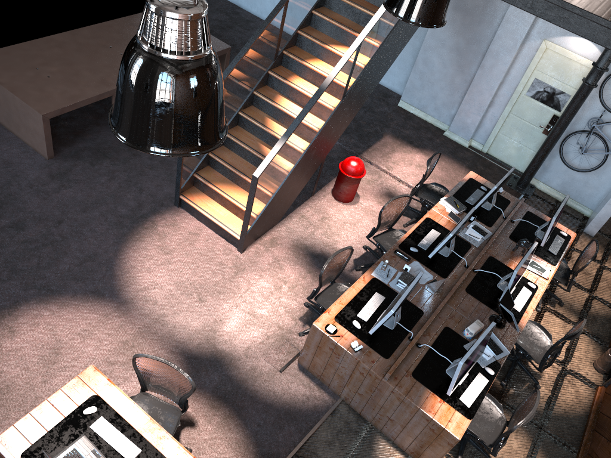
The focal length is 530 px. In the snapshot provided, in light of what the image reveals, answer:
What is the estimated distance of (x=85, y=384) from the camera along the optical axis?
4.40 m

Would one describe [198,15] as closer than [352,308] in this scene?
Yes

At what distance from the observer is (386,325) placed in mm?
5551

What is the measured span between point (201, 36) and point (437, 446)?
458 centimetres

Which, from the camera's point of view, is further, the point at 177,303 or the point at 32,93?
the point at 32,93

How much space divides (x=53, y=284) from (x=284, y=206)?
2.98 metres

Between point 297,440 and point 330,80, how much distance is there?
12.9 feet

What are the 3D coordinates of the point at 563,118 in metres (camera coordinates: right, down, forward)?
(4.11, -1.75, 8.43)

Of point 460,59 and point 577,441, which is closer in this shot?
point 577,441

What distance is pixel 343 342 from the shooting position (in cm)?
529

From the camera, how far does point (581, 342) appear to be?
23.2 feet

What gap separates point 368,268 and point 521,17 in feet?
15.9

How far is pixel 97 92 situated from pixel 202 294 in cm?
332

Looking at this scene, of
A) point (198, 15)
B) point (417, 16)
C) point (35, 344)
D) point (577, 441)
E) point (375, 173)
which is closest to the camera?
point (198, 15)

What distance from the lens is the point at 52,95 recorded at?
7058 mm

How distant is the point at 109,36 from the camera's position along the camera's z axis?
8.47 meters

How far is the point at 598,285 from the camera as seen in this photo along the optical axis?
26.3 feet

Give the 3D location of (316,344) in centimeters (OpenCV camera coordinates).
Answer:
(11, 120, 549)

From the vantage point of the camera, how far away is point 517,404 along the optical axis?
6.15 metres

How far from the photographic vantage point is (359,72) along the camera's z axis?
676cm

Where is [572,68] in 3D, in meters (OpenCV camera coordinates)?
(4.29, -2.58, 8.49)

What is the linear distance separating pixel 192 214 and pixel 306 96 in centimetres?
218

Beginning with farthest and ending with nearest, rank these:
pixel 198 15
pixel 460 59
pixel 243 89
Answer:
pixel 460 59, pixel 243 89, pixel 198 15
